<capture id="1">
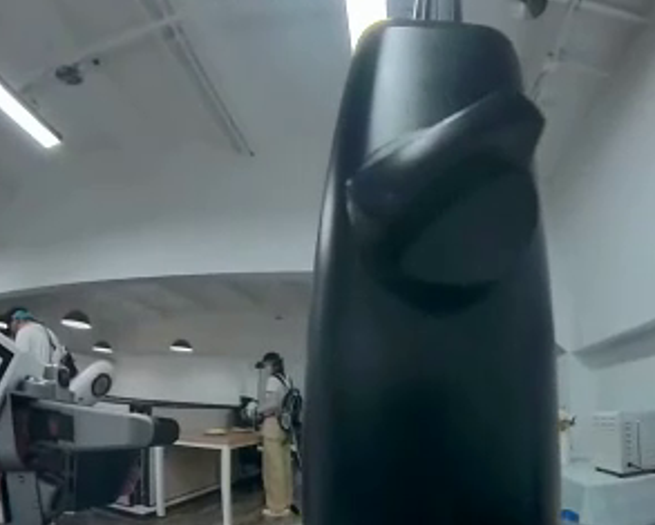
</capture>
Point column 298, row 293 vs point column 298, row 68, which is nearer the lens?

Point column 298, row 68

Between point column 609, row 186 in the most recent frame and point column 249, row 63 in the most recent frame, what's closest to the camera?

Point column 609, row 186 in the most recent frame

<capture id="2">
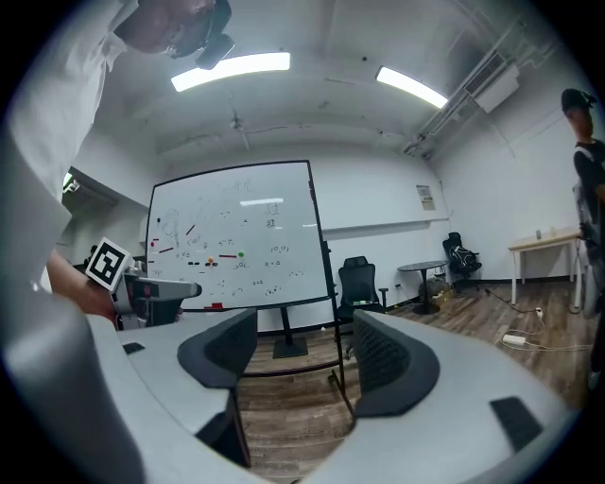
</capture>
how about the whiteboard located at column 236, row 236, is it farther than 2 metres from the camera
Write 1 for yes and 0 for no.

0

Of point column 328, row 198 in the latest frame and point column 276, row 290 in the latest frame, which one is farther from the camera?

Point column 328, row 198 in the latest frame

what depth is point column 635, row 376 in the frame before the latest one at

About 1.38 metres

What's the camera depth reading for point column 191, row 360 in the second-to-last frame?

About 5.66 metres

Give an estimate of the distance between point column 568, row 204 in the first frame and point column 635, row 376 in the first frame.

About 1.54 metres

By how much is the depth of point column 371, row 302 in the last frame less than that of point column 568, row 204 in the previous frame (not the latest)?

0.63 metres

